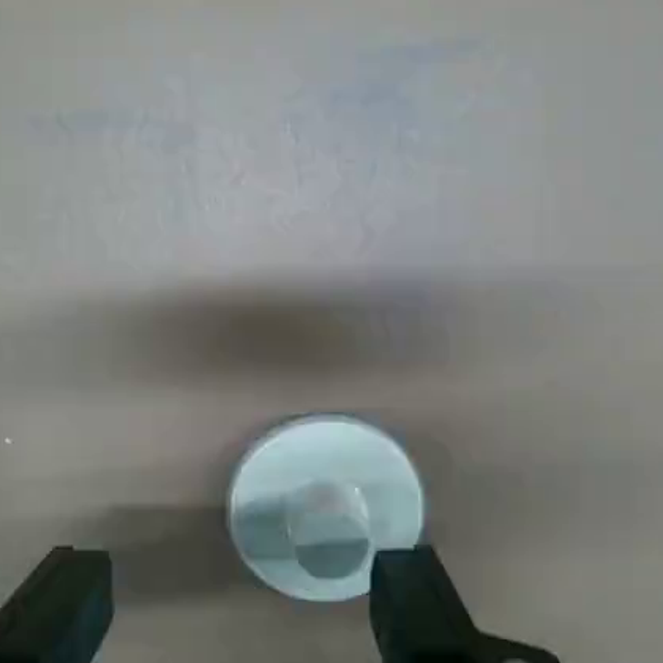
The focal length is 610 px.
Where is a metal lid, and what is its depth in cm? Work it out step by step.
Position in the image: (327, 439)
Opposite edges: (254, 574), (390, 438)
Span in pixels = sqrt((390 - 254)^2 + (574 - 438)^2) = 192 px
True span: about 6.1 cm
Depth = focal length * true span / span in pixels = 610 * 6.1 / 192 = 19.4 cm
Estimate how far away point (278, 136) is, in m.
0.18
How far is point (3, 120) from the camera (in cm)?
17.5
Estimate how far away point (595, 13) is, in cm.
17.0
